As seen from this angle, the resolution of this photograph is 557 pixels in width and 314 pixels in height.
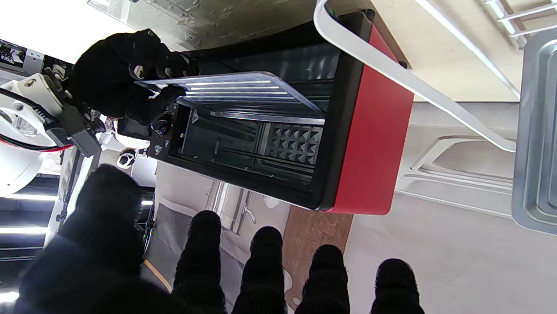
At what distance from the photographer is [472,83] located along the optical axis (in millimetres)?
352

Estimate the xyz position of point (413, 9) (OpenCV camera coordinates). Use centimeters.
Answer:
(11.9, -13.0, 23.9)

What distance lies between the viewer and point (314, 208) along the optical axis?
8.39 inches

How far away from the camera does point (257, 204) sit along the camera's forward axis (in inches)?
26.43

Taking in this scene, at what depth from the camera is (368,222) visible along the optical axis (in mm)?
508

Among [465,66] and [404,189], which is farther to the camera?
[404,189]

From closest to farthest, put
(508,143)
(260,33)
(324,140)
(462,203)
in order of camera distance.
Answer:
(324,140), (508,143), (260,33), (462,203)

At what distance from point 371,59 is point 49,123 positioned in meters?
0.301

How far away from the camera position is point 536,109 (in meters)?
0.216

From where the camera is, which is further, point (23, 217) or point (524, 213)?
point (23, 217)

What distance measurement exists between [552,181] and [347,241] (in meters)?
0.350

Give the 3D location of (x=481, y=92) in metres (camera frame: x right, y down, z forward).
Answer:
(0.278, -0.088, 0.373)

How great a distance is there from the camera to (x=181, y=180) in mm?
962

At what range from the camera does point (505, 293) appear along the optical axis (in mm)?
373

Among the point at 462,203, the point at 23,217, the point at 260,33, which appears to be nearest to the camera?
the point at 260,33

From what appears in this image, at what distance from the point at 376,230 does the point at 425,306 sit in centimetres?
13.3

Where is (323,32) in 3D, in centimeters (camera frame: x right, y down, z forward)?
(2.1, -5.8, 12.6)

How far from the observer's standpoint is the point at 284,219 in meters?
0.612

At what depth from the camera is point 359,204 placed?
265 millimetres

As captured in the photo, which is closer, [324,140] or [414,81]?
[414,81]

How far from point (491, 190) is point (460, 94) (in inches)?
5.78

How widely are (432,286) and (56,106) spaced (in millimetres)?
561

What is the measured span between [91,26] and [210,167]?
0.335m
